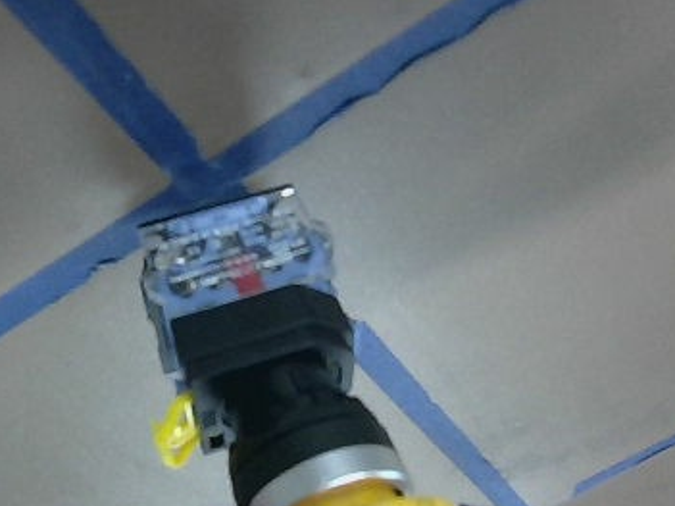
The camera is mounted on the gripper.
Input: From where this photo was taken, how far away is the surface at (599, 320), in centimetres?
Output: The distance between the lens and the surface at (599, 320) is 28.2cm.
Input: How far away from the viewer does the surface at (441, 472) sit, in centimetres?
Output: From where the picture was taken, the surface at (441, 472) is about 32.3cm away.
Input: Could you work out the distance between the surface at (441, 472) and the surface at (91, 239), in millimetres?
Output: A straight line from the surface at (441, 472) to the surface at (91, 239) would be 177mm long.
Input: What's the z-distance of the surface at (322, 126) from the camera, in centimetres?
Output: Seen from the camera, the surface at (322, 126) lies at a depth of 19.3cm.
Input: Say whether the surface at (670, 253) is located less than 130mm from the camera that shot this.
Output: No
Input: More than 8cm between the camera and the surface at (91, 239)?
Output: Yes
